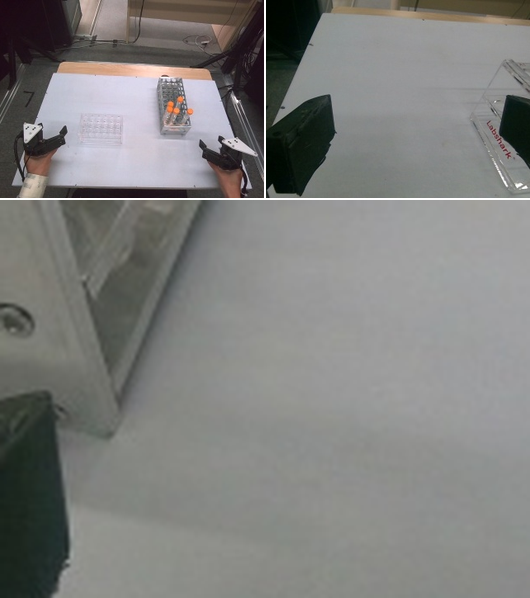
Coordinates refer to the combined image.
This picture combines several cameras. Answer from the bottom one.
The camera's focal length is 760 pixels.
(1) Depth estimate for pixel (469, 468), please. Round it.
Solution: 18 centimeters
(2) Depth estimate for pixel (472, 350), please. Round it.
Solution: 20 centimeters
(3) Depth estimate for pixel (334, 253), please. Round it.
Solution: 23 centimeters
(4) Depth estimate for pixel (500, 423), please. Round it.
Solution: 19 centimeters
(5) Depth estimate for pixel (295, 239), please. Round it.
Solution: 24 centimeters
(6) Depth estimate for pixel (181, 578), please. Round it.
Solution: 16 centimeters
